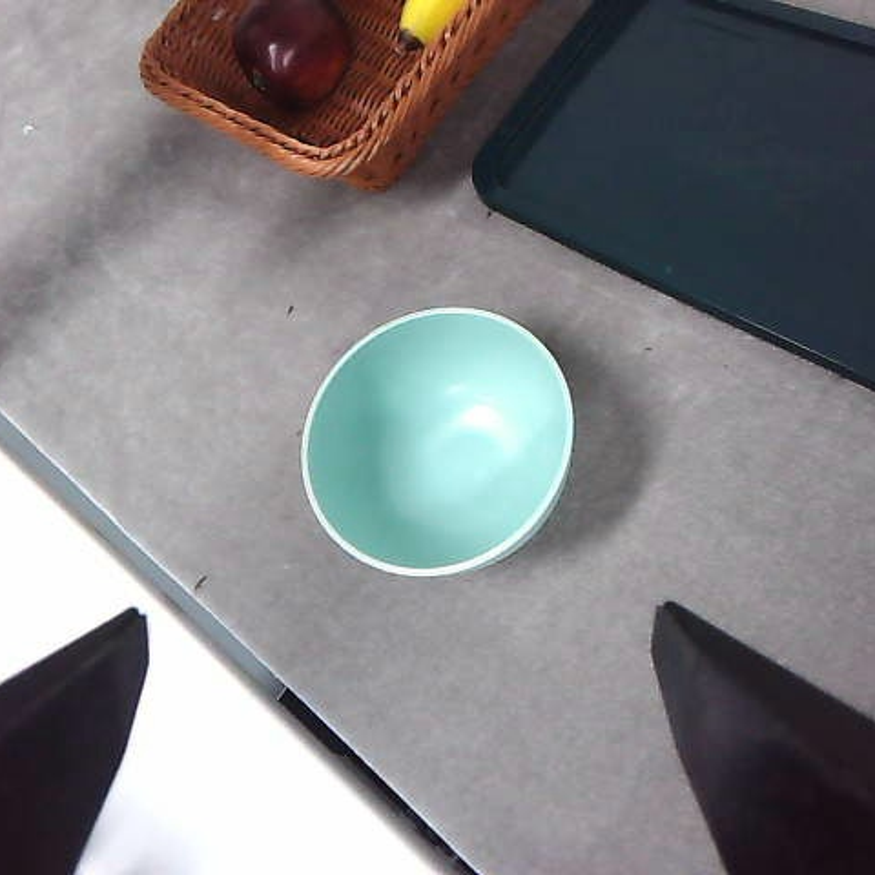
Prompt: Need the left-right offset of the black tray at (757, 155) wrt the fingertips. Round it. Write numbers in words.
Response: Right seventeen centimetres

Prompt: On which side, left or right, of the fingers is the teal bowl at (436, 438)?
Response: Right

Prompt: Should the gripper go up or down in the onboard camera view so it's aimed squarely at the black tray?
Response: Up

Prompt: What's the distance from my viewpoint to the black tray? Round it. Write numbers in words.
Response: Forty centimetres

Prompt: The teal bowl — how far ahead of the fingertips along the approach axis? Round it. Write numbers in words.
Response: Twenty-seven centimetres

